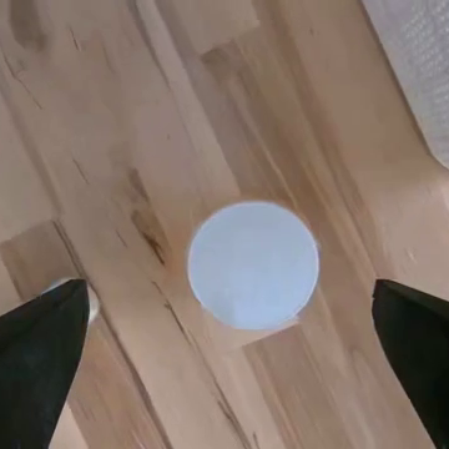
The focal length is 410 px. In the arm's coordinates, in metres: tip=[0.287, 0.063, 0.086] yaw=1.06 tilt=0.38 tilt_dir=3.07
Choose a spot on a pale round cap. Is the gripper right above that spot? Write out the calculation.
Pale round cap: pixel (253, 265)
Going straight down, the gripper lands at: (243, 278)
Gap right in the image ≈ 0.003 m
Gap up in the image ≈ 0.005 m
Image right, in the arm's axes = (cos(yaw), sin(yaw)) = (cos(1.06), sin(1.06)) = (0.489, 0.872)
Image up, in the arm's axes = (-sin(yaw), cos(yaw)) = (-0.872, 0.489)
Move = gap right * image right + gap up * image up = 0.003 * (0.489, 0.872) + 0.005 * (-0.872, 0.489) = (-0.003, 0.005) m
Goal = tip + move = (0.287, 0.063) + (-0.003, 0.005) = (0.284, 0.068) m
Distance to move = sqrt((-0.003)^2 + 0.005^2) = 0.006 m
Lined up (within 0.02 m)? 0.006 < 0.02, so yes
